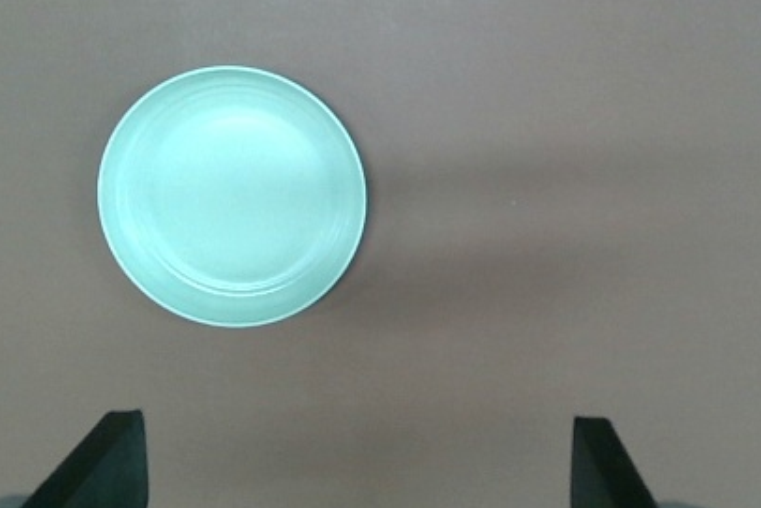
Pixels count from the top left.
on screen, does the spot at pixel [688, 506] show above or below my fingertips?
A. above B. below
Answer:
B
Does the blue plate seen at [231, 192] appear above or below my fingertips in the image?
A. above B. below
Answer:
A
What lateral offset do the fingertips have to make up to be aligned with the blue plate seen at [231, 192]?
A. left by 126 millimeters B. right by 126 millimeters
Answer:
A
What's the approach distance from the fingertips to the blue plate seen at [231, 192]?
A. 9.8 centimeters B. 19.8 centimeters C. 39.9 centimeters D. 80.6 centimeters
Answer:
C
